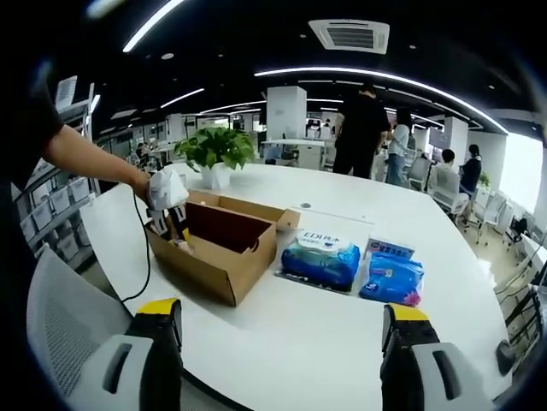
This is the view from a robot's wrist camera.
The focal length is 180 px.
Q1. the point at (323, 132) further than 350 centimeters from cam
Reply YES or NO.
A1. YES

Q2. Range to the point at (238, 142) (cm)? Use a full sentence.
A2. The camera is separated from the point at (238, 142) by 73.7 centimeters.

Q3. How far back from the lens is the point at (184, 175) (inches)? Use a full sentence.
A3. The camera is separated from the point at (184, 175) by 31.4 inches.

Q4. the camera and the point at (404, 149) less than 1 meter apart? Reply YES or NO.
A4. NO

